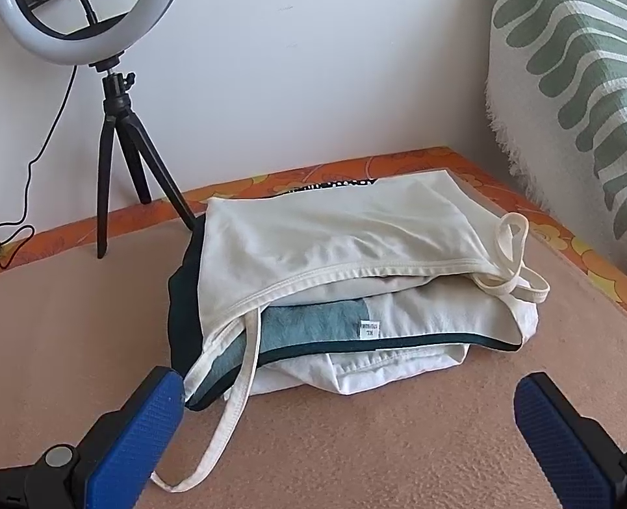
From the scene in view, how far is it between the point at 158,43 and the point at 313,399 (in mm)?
459

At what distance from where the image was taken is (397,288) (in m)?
0.281

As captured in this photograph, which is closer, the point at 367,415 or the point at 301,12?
the point at 367,415

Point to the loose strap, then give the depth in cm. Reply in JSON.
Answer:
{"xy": [226, 421], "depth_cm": 22.1}

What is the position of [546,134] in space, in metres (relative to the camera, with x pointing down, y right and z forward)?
(-0.173, 0.325, 0.477)

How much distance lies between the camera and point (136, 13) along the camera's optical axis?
1.007ft

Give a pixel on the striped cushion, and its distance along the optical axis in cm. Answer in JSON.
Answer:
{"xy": [624, 76], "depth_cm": 36.9}

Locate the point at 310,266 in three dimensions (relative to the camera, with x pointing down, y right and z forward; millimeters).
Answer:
(8, -2, 277)

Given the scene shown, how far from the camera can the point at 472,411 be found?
9.48 inches

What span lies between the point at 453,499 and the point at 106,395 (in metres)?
0.262

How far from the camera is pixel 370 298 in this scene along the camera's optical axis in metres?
0.279

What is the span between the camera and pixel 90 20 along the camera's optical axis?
1.048 ft

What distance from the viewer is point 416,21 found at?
509mm

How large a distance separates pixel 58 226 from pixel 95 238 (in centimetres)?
11.0

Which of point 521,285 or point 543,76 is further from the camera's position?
point 543,76

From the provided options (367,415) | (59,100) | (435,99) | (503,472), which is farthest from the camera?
(435,99)

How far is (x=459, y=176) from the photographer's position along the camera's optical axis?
0.547 m

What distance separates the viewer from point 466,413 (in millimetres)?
240
